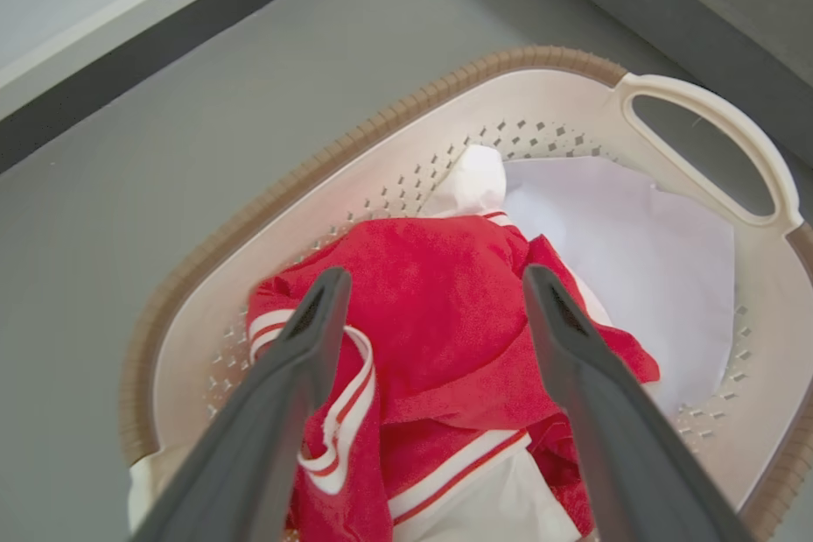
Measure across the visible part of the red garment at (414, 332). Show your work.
Real size ≈ 15.0 cm
Opposite edges: (409, 219), (424, 512)
Apparent size = √((424 - 409)² + (512 - 219)²) = 293 px
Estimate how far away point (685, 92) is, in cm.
20.8
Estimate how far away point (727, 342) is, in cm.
23.5
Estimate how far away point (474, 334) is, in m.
0.208
